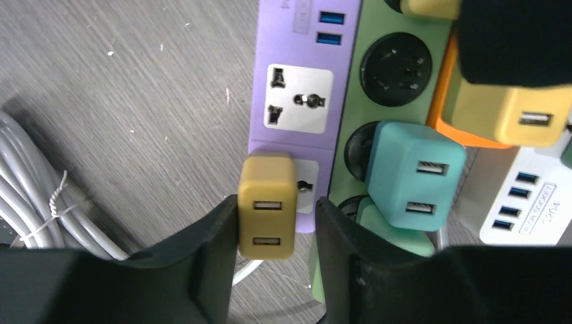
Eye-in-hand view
The white strip located at column 526, row 202 appears at a camera distance of 16.8 centimeters.
The teal plug located at column 415, row 175 is at a depth of 11.7 centimeters.
The range from the camera to the yellow plug located at column 512, row 111 is 10.8 centimeters.
Of the mustard-yellow USB plug located at column 266, row 216 and the green strip located at column 384, row 67, the camera is closer to the mustard-yellow USB plug.
The distance between the lens and the purple power strip located at column 297, row 101 is 15.5 centimeters.
